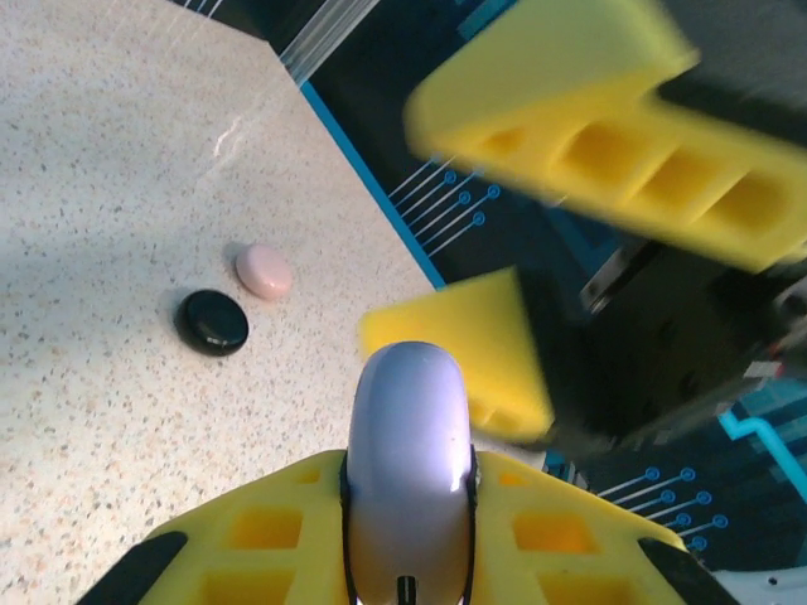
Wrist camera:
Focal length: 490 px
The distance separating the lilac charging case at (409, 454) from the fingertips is 24 mm.
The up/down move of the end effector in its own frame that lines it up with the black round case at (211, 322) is 84 mm down.
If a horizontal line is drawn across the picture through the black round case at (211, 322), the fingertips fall below it.
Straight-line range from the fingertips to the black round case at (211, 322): 261 mm.
